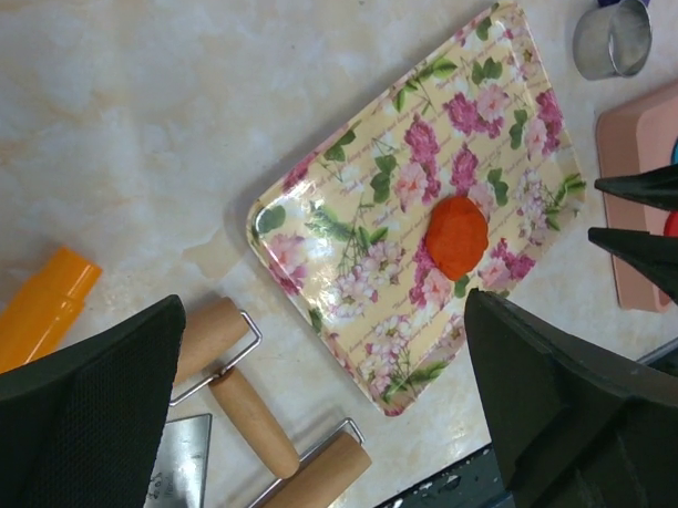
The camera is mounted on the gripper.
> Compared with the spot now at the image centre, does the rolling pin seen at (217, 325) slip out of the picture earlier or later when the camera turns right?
earlier
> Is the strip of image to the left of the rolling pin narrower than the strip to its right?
yes
